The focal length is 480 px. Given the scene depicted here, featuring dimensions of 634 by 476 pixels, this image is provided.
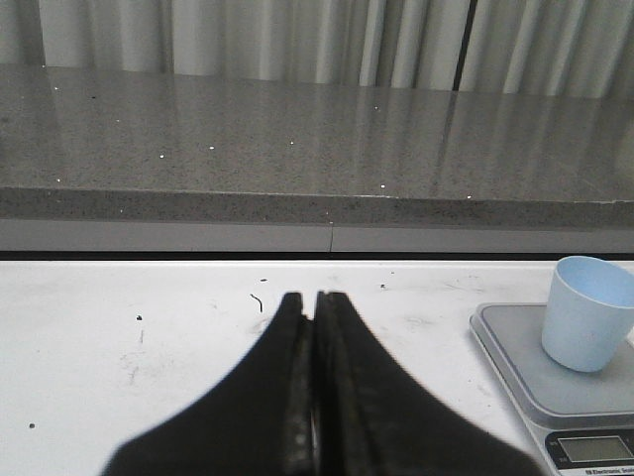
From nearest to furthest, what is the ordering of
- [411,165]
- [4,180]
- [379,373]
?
[379,373] → [4,180] → [411,165]

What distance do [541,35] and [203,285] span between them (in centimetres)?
101.7

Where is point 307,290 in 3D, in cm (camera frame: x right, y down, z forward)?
(-1.2, 8.8, 57.9)

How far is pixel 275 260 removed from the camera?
631 millimetres

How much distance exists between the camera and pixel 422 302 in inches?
22.49

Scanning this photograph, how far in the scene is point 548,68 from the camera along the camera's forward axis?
3.918 ft

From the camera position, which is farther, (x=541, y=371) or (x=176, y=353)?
(x=176, y=353)

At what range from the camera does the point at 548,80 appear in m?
1.202

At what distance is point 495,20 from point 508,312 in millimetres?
855

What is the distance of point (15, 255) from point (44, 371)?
216 millimetres

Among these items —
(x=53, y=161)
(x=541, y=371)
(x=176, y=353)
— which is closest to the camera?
(x=541, y=371)

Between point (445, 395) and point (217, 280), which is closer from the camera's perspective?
point (445, 395)

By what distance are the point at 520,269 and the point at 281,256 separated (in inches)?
12.64

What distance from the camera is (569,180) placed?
694 millimetres

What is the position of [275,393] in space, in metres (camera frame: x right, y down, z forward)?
(-0.006, 0.027, 0.074)

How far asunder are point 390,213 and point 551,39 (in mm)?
835

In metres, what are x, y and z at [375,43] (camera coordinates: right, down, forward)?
(0.132, -0.392, 1.107)

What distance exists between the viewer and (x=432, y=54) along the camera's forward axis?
1.145 meters

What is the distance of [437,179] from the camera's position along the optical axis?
0.663m

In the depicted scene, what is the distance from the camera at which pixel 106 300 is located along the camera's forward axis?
53.4 cm

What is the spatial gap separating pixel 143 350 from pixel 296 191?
24.6 centimetres

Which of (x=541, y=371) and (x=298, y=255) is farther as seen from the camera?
(x=298, y=255)

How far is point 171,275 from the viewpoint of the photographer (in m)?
0.585
